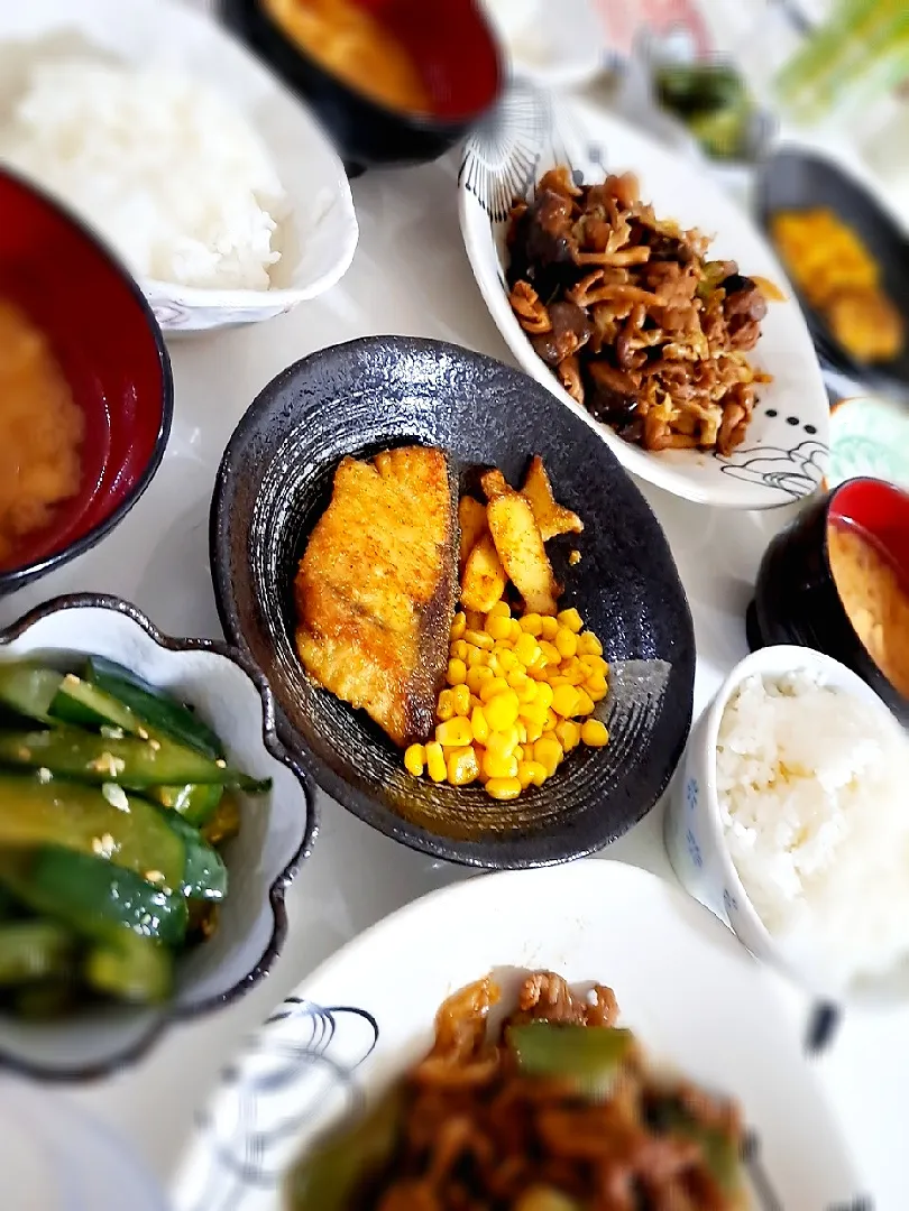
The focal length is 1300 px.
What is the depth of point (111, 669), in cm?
38.4
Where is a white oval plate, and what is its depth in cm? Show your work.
Pixel: (691, 202)
Edge pixels: (502, 104), (815, 489)
Apparent span = √((815 − 502)² + (489 − 104)²) = 496 px
True span ≈ 22.2 cm
Distance from the camera = focal length × true span / apparent span = 1300 × 22.2 / 496 = 58.2 cm
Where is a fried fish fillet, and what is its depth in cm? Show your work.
Pixel: (382, 589)
Edge pixels: (392, 451), (392, 739)
Apparent span = 739 − 451 = 288 px
True span ≈ 10.7 cm
Distance from the camera = focal length × true span / apparent span = 1300 × 10.7 / 288 = 48.3 cm
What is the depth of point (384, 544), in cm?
48.8
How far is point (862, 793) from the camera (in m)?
0.504
